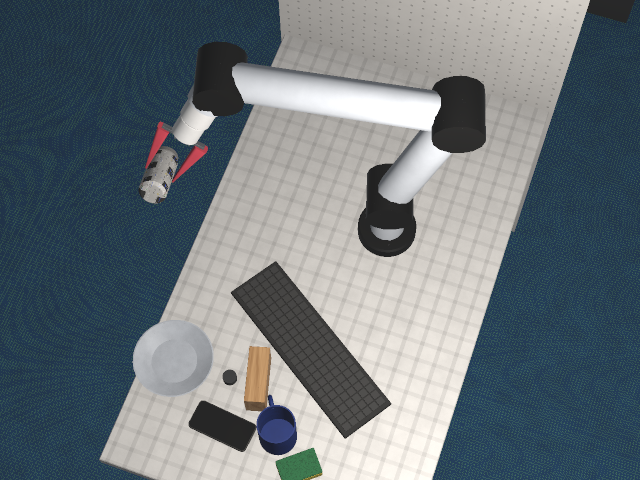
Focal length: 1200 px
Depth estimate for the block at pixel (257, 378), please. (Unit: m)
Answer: 2.62
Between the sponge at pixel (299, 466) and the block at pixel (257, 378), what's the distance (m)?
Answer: 0.21
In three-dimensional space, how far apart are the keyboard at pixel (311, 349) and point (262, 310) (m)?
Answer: 0.15
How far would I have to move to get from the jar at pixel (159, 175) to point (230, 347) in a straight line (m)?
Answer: 0.44
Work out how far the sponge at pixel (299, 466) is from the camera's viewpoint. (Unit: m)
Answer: 2.58
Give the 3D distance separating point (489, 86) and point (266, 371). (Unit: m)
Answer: 0.92
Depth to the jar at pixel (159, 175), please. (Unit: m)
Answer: 2.58
